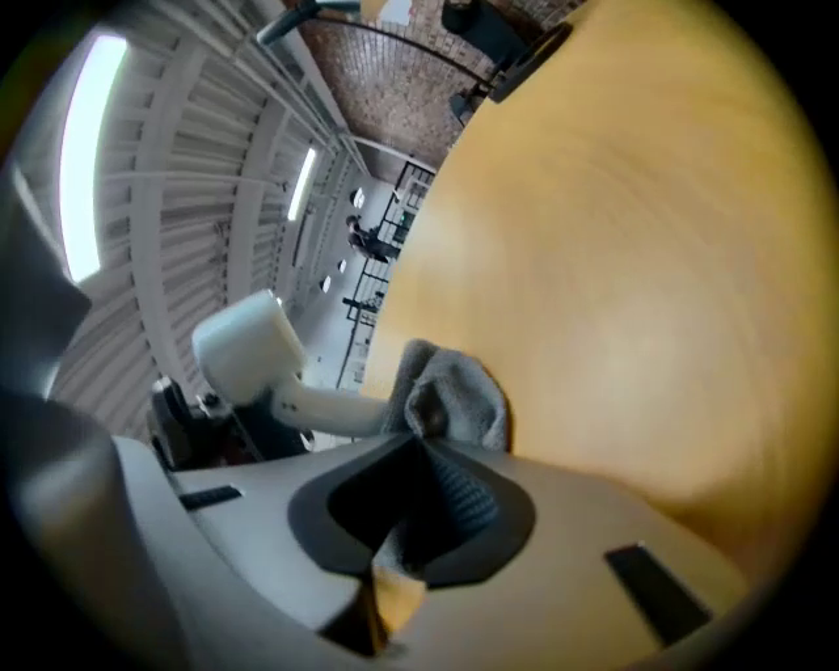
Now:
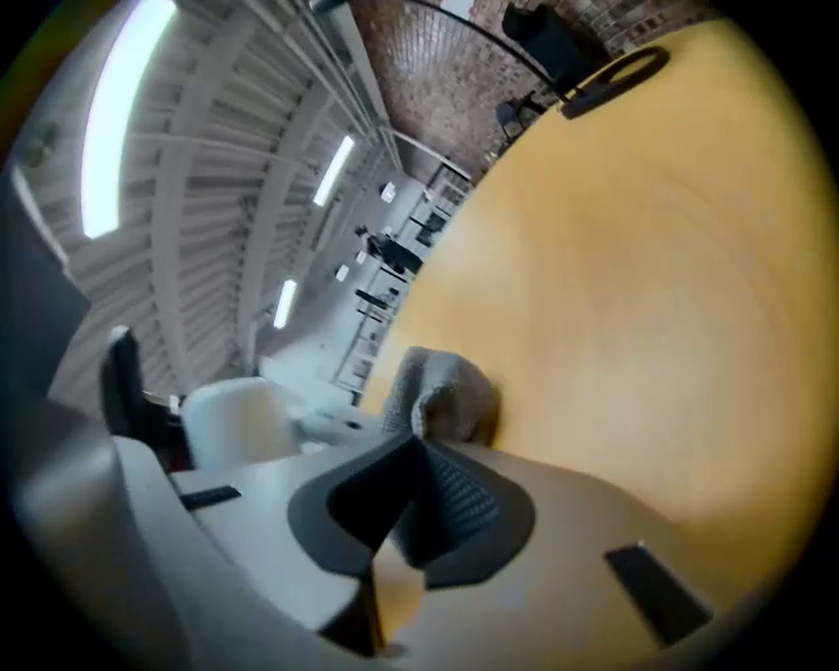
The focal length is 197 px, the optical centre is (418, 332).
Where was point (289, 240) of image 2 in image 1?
[269, 259]
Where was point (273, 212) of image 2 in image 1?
[248, 234]
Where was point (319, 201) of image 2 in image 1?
[291, 216]
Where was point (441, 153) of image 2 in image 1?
[404, 153]
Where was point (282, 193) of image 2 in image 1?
[255, 214]
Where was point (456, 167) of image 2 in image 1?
[421, 163]
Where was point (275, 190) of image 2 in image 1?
[248, 212]
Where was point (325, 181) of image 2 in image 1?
[296, 196]
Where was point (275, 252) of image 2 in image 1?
[257, 273]
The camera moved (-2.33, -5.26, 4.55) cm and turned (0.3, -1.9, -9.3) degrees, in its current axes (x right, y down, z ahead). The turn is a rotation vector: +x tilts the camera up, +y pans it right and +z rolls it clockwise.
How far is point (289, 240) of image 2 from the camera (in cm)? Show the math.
Same point in image 1: (269, 259)
Lens distortion: too large to triangulate
Depth ≈ 357.4 cm
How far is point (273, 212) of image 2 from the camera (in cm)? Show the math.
Same point in image 1: (248, 234)
Lens distortion: too large to triangulate
Depth ≈ 213.4 cm
